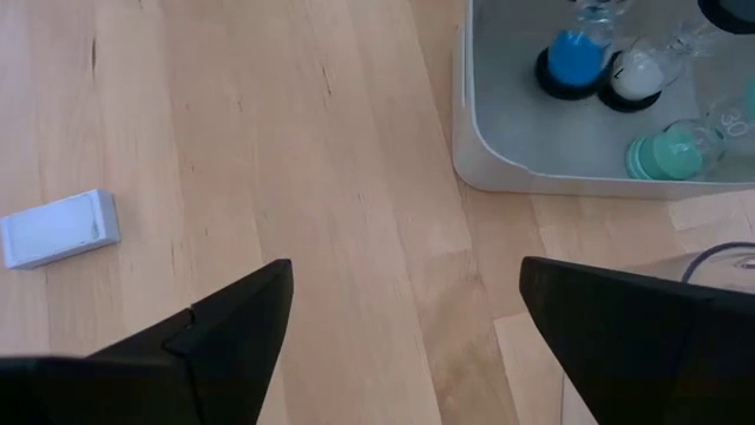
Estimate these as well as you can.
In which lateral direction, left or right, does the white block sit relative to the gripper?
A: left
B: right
A

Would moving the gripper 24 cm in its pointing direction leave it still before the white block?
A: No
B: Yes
A

